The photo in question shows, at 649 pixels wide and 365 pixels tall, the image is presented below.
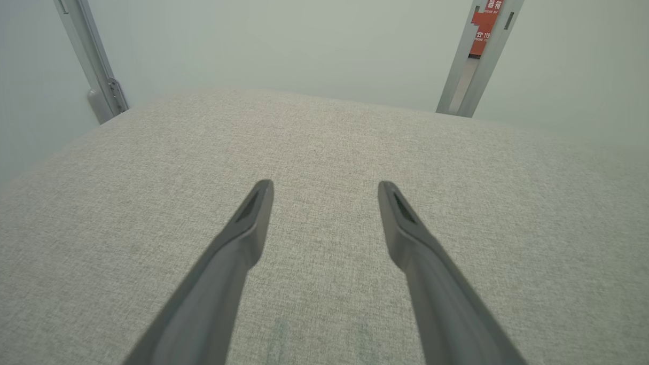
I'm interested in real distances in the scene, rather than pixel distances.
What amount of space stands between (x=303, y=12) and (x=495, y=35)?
16.93 inches

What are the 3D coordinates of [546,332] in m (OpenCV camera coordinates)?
(0.139, 0.094, 0.162)

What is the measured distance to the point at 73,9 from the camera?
0.567 meters

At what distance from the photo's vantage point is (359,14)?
0.565 meters

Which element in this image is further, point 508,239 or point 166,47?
point 166,47

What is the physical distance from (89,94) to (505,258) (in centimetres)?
94.8

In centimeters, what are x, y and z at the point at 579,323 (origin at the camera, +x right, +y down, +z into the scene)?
(16.6, 9.2, 16.6)

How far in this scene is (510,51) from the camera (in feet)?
1.904

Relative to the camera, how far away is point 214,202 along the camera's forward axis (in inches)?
8.81

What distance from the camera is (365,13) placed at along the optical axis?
1.847 feet

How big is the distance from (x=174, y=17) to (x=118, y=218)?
61.8cm

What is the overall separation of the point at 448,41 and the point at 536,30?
0.180 meters

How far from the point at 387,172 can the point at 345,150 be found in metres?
0.054

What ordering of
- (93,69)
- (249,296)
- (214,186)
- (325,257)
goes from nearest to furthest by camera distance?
(249,296) → (325,257) → (214,186) → (93,69)

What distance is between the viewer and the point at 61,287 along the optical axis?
0.164 meters

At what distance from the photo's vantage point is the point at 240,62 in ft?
2.170

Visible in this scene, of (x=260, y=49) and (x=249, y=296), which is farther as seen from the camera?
(x=260, y=49)

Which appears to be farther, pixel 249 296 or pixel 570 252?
pixel 570 252

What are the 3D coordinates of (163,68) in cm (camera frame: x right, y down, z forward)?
(-44.4, -31.6, 69.2)

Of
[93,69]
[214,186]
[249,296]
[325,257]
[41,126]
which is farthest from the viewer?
[93,69]

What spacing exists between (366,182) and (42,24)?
0.796m

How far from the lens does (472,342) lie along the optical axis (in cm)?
5.6

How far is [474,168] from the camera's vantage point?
28.3 centimetres
